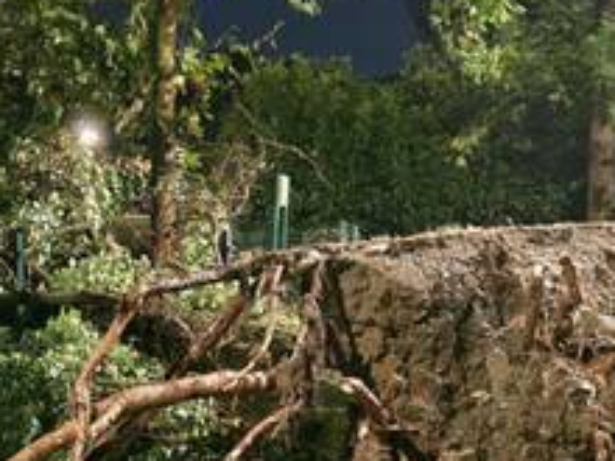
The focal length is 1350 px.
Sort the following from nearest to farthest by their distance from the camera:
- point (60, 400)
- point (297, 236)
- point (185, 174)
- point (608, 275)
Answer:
point (608, 275) < point (60, 400) < point (185, 174) < point (297, 236)

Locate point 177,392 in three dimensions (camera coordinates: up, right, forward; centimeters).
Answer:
(-72, -58, 598)

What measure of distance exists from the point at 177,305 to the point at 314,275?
132 inches

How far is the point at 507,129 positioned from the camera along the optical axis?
24.1 metres

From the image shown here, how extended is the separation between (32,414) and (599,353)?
399 cm

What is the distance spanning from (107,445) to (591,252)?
8.83 ft

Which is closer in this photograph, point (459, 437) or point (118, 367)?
point (459, 437)

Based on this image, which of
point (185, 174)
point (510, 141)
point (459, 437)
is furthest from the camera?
point (510, 141)

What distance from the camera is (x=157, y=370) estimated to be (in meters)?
9.39

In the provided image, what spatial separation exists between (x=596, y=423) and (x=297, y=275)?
159 cm

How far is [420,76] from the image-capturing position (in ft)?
76.6

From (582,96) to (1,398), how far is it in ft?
51.6

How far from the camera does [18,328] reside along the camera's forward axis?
33.2 feet

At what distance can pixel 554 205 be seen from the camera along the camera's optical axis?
24112mm

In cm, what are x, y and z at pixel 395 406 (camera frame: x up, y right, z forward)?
(-80, 40, 612)

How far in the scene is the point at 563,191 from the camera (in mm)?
24253

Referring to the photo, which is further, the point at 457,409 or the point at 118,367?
the point at 118,367

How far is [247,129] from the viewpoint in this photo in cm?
2054

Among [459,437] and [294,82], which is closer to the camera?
[459,437]

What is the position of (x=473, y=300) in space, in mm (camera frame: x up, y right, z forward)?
(-323, 758, 6237)

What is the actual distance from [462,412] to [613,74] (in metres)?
15.8

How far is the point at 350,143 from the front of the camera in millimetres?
22284

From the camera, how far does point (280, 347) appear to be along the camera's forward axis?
9074mm
